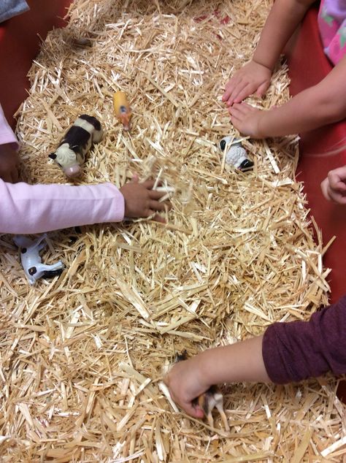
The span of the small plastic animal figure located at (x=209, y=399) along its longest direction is 122 mm.
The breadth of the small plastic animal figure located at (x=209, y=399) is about 40 mm.
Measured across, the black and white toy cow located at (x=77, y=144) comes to 44 mm.
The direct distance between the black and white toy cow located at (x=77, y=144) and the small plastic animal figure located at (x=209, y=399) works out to 440 mm.
